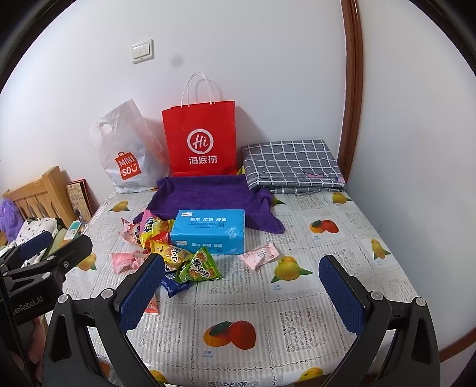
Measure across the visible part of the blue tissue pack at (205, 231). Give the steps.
True size: about 15.3 cm
Endpoints: (170, 231), (244, 231)
Apparent size = 244 - 170 = 74 px
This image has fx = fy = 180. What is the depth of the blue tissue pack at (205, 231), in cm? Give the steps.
Depth = focal length * true size / apparent size = 180 * 15.3 / 74 = 37.2 cm
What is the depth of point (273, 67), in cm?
51.2
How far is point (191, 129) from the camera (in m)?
0.520
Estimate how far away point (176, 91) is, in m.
0.540
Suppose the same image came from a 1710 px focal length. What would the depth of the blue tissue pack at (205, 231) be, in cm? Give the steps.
Depth = focal length * true size / apparent size = 1710 * 15.3 / 74 = 353.6 cm
